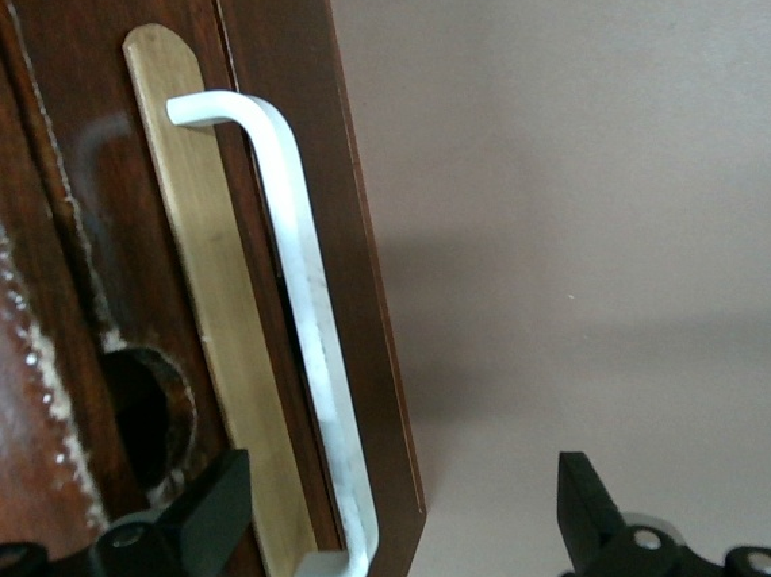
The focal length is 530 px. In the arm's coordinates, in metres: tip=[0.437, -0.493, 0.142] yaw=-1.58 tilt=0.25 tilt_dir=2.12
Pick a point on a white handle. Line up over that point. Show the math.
White handle: at (326, 573)
Going straight down, the gripper lands at: (475, 331)
Gap right in the picture: about -0.028 m
Gap up in the picture: about -0.037 m
Picture right, in the arm's axes = (cos(yaw), sin(yaw)) = (cos(-1.58), sin(-1.58)) = (-0.009, -1.000)
Picture up, in the arm's axes = (-sin(yaw), cos(yaw)) = (1.000, -0.009)
Move = gap right * picture right + gap up * picture up = -0.028 * (-0.009, -1.000) + (-0.037) * (1.000, -0.009) = (-0.037, 0.028) m
Goal = tip + move = (0.437, -0.493) + (-0.037, 0.028) = (0.400, -0.465) m
Length of the move = sqrt((-0.037)^2 + 0.028^2) = 0.046 m
Already lined up (within 0.02 m)? 0.046 >= 0.02, so no
